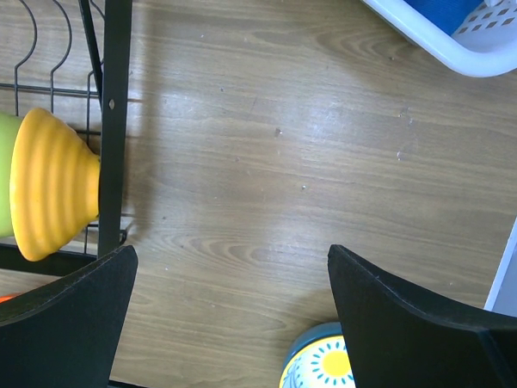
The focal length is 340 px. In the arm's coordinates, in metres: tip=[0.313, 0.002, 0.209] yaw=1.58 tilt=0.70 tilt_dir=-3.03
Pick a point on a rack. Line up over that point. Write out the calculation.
Rack: at (108, 75)
Spot straight below the gripper: (254, 194)
Gap right in the image ≈ -0.113 m
Gap up in the image ≈ 0.105 m
Image right, in the arm's axes = (cos(yaw), sin(yaw)) = (cos(1.58), sin(1.58)) = (-0.009, 1.000)
Image up, in the arm's axes = (-sin(yaw), cos(yaw)) = (-1.000, -0.009)
Move = gap right × image right + gap up × image up = -0.113 × (-0.009, 1.000) + 0.105 × (-1.000, -0.009) = (-0.104, -0.114) m
Goal = tip + move = (0.313, 0.002) + (-0.104, -0.114) = (0.209, -0.112) m
Distance to move = √((-0.104)² + (-0.114)²) = 0.154 m
Lined up already (within 0.02 m)? 0.154 ≥ 0.02, so no
